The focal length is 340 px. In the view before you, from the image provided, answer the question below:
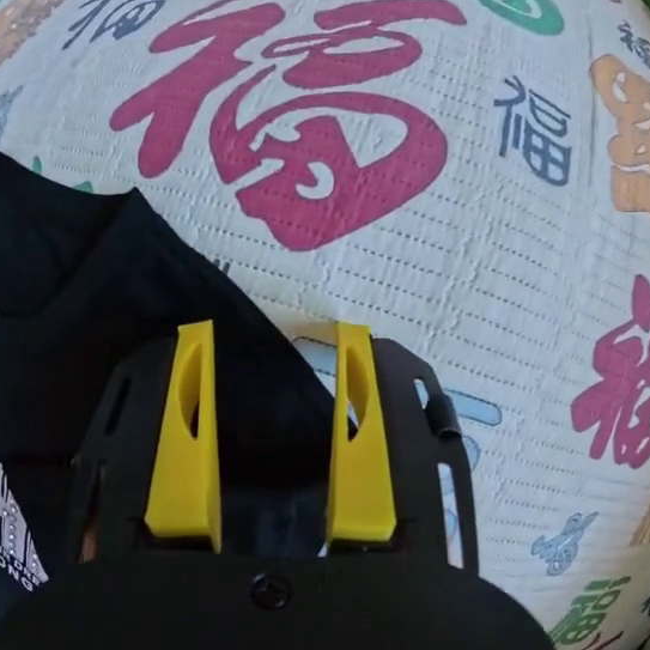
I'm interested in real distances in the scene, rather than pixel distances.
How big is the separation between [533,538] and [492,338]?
5.56 inches

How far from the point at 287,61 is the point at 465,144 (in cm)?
11.6

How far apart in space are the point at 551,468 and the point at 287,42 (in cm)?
31.1

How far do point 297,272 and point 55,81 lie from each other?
26.5cm

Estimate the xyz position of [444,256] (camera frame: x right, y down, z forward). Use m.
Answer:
(0.064, -0.036, 0.172)

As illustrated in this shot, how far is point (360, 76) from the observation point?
169 millimetres

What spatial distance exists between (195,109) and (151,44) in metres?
0.09

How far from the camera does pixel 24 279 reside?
17.2 cm

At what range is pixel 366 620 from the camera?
41 mm

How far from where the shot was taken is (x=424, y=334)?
0.17 metres

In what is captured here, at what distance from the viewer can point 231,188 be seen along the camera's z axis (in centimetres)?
17.0

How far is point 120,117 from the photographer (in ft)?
0.56

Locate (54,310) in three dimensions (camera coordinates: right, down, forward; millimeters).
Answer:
(-172, -10, 171)

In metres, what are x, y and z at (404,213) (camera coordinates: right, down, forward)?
(0.043, -0.058, 0.171)

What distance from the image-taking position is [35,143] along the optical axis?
173mm

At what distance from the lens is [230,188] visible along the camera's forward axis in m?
0.17

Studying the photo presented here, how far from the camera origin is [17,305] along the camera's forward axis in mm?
172

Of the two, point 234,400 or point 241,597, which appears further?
point 234,400

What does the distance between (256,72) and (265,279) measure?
0.13 m

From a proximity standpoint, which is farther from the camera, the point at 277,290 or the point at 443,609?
the point at 277,290

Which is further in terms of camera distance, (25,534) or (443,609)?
(25,534)
